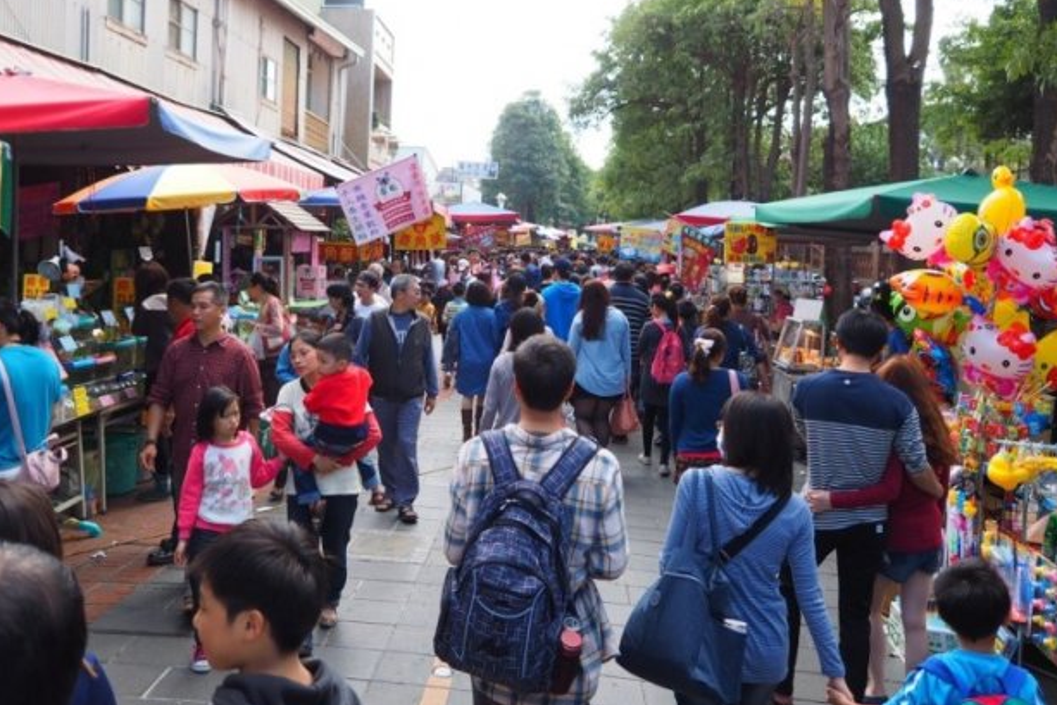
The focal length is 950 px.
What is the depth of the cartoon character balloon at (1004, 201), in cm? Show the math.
Endpoints: (990, 176), (1025, 216)
Real span ≈ 28.3 cm
Span in pixels = sqrt((1025 - 990)^2 + (216 - 176)^2) = 53 px
Depth = focal length * real span / span in pixels = 950 * 28.3 / 53 = 507.3 cm
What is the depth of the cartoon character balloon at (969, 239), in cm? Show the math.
Endpoints: (942, 240), (996, 240)
Real span ≈ 28.2 cm
Span in pixels = 996 - 942 = 54 px
Depth = focal length * real span / span in pixels = 950 * 28.2 / 54 = 496.1 cm
